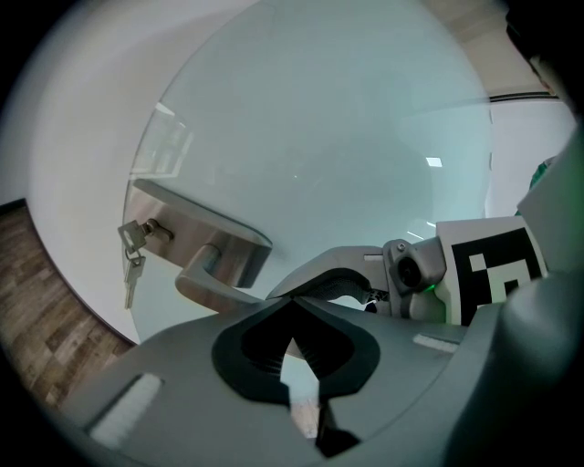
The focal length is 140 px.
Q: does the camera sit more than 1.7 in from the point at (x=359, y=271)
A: Yes.
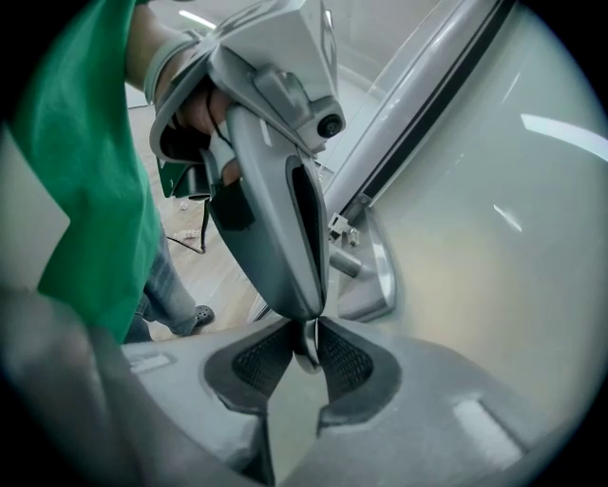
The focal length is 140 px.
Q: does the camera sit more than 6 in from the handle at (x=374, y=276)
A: No.
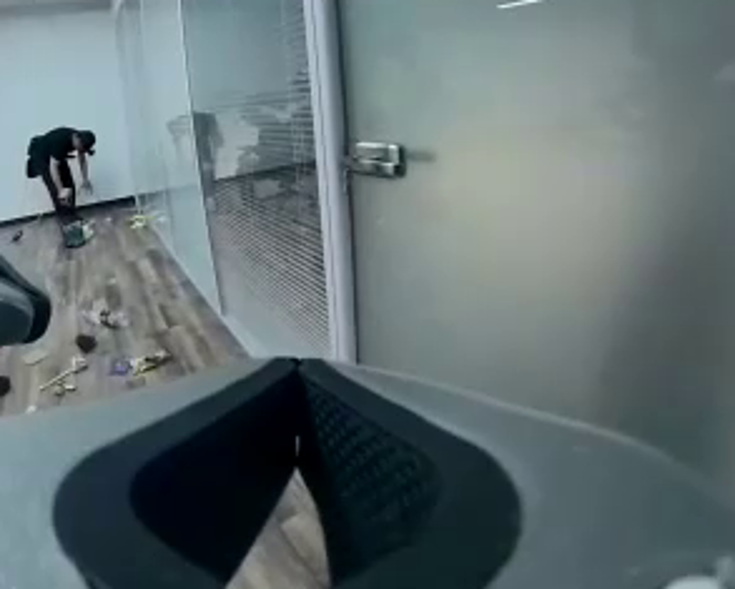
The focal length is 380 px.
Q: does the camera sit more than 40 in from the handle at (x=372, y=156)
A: No.
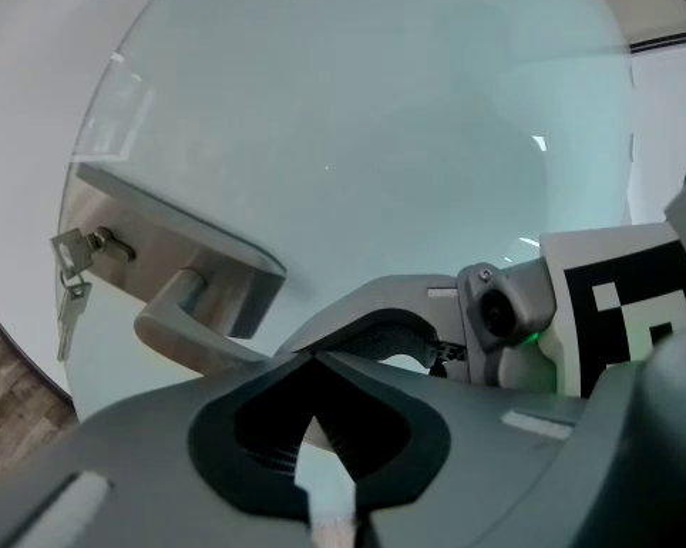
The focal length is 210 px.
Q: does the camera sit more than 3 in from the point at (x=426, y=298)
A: Yes.
